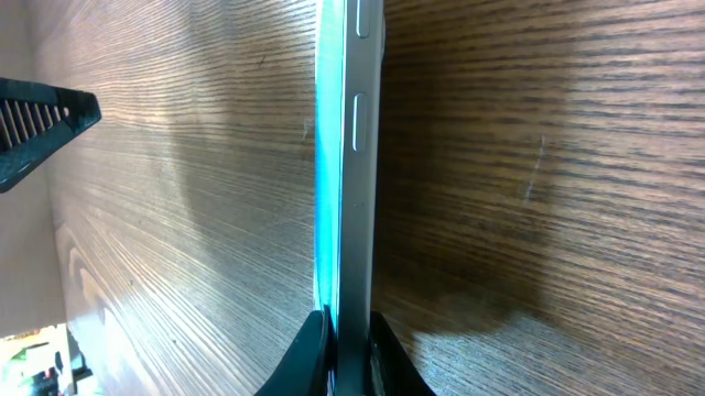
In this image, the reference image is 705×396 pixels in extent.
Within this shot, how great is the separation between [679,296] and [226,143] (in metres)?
0.186

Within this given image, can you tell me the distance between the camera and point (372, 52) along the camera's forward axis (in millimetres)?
66

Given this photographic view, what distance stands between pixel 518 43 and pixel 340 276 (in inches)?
2.83

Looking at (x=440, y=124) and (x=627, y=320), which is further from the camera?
(x=440, y=124)

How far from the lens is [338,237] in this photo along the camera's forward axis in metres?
0.071

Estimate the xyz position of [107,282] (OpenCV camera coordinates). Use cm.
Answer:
(-28.8, 10.2, 42.2)

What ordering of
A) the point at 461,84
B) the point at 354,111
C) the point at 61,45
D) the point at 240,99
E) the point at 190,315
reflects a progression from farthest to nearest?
the point at 61,45 → the point at 190,315 → the point at 240,99 → the point at 461,84 → the point at 354,111

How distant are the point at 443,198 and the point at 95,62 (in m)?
0.387

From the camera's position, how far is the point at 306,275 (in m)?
0.158

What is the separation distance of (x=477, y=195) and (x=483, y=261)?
19 mm

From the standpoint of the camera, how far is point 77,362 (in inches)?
70.73

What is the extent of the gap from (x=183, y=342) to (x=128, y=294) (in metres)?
0.137

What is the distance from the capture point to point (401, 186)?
118 millimetres

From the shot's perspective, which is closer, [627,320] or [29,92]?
[627,320]

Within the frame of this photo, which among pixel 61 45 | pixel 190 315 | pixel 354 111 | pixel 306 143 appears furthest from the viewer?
pixel 61 45

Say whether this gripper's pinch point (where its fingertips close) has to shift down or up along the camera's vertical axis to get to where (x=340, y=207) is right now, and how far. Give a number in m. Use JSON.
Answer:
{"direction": "up", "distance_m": 0.033}

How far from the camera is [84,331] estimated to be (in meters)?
0.585

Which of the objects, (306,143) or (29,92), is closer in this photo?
(306,143)

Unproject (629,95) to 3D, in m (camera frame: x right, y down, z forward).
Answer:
(0.060, -0.022, 0.075)

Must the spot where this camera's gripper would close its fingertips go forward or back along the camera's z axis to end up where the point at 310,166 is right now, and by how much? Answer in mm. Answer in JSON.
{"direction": "forward", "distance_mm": 53}

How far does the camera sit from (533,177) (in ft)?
0.295

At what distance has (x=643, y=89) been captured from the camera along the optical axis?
7.4 centimetres

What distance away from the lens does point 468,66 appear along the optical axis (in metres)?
0.098

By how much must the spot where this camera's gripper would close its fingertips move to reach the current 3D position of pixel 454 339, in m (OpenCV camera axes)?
(0.033, 0.010, 0.016)

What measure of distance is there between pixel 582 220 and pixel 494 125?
0.032 m

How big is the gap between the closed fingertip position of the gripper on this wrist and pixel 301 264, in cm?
6.8

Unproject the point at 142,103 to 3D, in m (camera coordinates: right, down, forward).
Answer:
(-0.157, -0.071, 0.270)
